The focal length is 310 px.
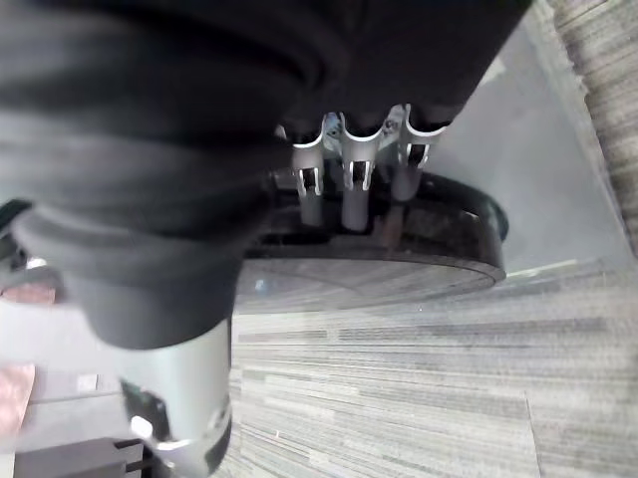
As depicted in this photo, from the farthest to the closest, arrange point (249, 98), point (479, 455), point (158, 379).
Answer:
point (479, 455)
point (158, 379)
point (249, 98)

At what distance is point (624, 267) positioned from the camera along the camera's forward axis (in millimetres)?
419

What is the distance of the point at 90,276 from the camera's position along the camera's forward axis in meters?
0.059

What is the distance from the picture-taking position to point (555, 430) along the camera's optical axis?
0.470 m

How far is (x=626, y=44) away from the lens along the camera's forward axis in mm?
415

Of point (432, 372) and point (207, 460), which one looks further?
point (432, 372)

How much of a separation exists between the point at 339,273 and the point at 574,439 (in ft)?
1.602

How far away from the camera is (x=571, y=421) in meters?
0.455

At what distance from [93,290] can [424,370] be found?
68.5 cm

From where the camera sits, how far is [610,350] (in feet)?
1.400

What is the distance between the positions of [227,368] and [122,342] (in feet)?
0.109

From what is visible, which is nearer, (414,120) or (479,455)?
(414,120)

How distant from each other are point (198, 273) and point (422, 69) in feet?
0.223

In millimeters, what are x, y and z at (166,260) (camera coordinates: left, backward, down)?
(26, -60, 1)

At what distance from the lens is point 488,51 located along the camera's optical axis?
70mm

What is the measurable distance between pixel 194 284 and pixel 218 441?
6.2cm

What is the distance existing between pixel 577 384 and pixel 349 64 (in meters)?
0.592

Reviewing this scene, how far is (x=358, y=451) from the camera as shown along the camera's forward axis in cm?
75.3

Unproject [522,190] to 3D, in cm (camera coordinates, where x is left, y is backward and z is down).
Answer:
(-19.7, -28.4, -5.7)

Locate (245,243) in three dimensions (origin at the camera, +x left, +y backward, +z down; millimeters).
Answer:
(13, -71, -2)

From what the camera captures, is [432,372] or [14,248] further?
[432,372]

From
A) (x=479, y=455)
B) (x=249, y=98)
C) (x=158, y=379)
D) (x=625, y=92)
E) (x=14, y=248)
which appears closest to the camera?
(x=249, y=98)

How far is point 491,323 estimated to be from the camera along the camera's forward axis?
0.547 meters
